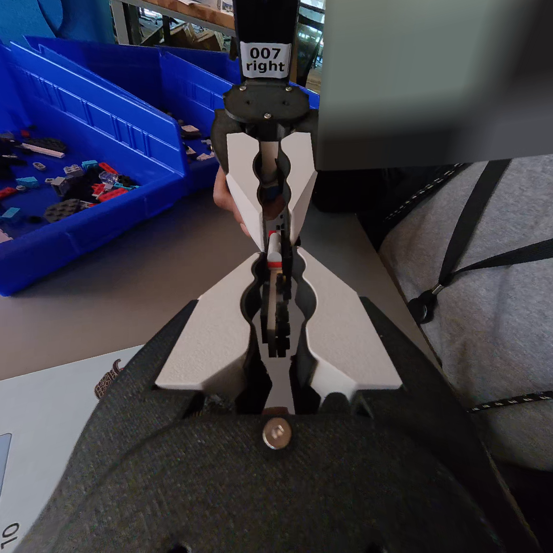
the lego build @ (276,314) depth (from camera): 111 mm
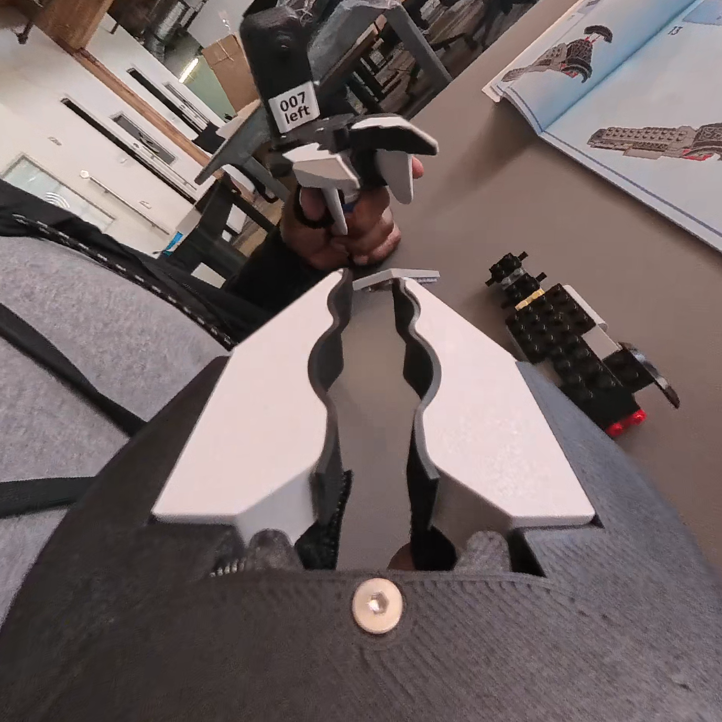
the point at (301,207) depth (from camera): 307 mm
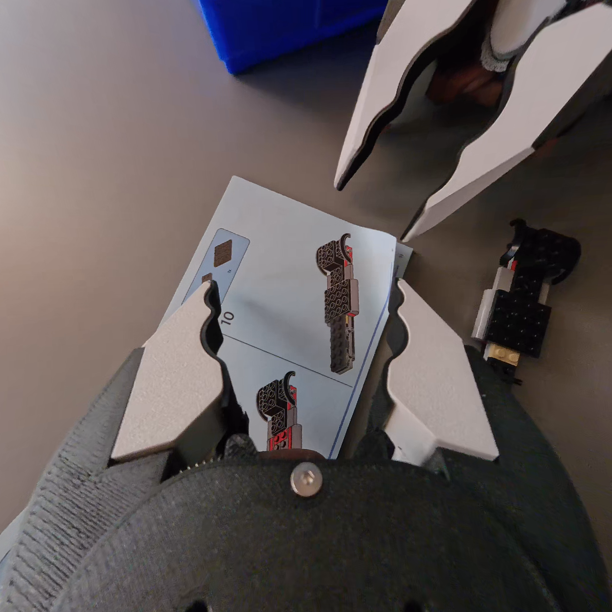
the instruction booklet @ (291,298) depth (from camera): 160 mm
